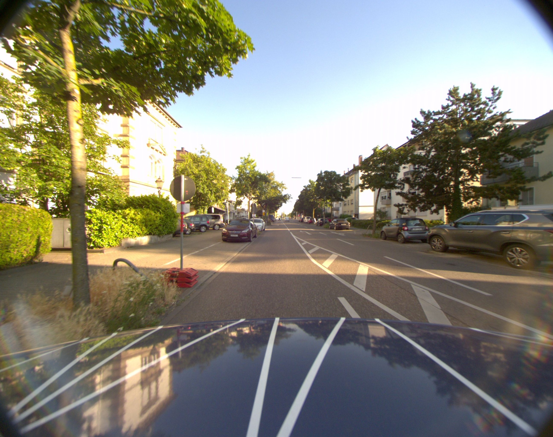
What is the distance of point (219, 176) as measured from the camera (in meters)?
27.0

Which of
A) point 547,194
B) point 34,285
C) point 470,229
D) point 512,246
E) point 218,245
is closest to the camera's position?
point 34,285

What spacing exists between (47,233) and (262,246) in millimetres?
8017

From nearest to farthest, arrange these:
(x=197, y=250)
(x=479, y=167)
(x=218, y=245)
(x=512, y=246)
1. (x=512, y=246)
2. (x=197, y=250)
3. (x=218, y=245)
4. (x=479, y=167)

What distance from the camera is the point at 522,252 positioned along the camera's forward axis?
5724mm

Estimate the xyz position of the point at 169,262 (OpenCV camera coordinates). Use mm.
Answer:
(-3880, 1504, 6940)

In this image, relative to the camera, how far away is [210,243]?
12.1 meters

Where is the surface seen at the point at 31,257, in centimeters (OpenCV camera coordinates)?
(-664, 98, 524)

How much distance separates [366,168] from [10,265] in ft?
58.3

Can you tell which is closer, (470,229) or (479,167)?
(470,229)

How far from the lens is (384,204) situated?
1363 inches

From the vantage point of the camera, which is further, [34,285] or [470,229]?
[470,229]

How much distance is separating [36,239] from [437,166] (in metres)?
23.0

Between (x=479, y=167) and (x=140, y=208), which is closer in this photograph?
(x=140, y=208)

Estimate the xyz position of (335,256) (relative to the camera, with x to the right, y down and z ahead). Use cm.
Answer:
(232, 146, 783)

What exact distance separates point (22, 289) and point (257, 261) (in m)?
5.83

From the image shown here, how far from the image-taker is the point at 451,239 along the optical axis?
315 inches

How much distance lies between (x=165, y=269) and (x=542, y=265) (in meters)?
11.0

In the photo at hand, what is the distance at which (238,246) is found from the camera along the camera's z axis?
36.7ft

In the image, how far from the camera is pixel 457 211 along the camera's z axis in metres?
14.8

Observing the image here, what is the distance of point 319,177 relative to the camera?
27553 millimetres

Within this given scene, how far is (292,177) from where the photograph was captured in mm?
31542

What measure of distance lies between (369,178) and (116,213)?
17.6 meters
